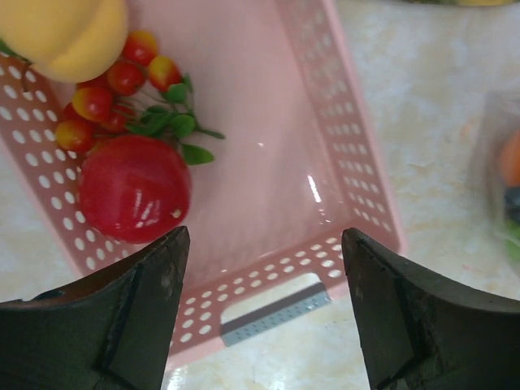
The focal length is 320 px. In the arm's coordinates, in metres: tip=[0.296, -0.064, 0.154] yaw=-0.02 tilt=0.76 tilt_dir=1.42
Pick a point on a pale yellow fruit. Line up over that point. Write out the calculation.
Pale yellow fruit: at (73, 40)
Where the gripper would land: (249, 199)
Offset right in the picture ≈ -0.105 m
Offset up in the picture ≈ 0.106 m
Picture right, in the arm's axes = (cos(yaw), sin(yaw)) = (cos(-0.02), sin(-0.02)) = (1.000, -0.020)
Picture up, in the arm's axes = (-sin(yaw), cos(yaw)) = (0.020, 1.000)
Move = offset right × picture right + offset up × picture up = -0.105 × (1.000, -0.020) + 0.106 × (0.020, 1.000) = (-0.103, 0.108) m
New position = tip + move = (0.296, -0.064) + (-0.103, 0.108) = (0.193, 0.044) m
Distance to move = √((-0.103)² + 0.108²) = 0.149 m
Lined up before moving (within 0.02 m)? 0.149 ≥ 0.02, so no
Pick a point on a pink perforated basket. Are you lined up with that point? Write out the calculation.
Pink perforated basket: at (295, 178)
Where the gripper would land: (249, 199)
Offset right in the picture ≈ 0.042 m
Offset up in the picture ≈ 0.019 m
Picture right, in the arm's axes = (cos(yaw), sin(yaw)) = (cos(-0.02), sin(-0.02)) = (1.000, -0.020)
Picture up, in the arm's axes = (-sin(yaw), cos(yaw)) = (0.020, 1.000)
Move = offset right × picture right + offset up × picture up = 0.042 × (1.000, -0.020) + 0.019 × (0.020, 1.000) = (0.042, 0.018) m
New position = tip + move = (0.296, -0.064) + (0.042, 0.018) = (0.338, -0.046) m
Distance to move = √(0.042² + 0.018²) = 0.046 m
Lined up (within 0.02 m)? 0.046 ≥ 0.02, so no
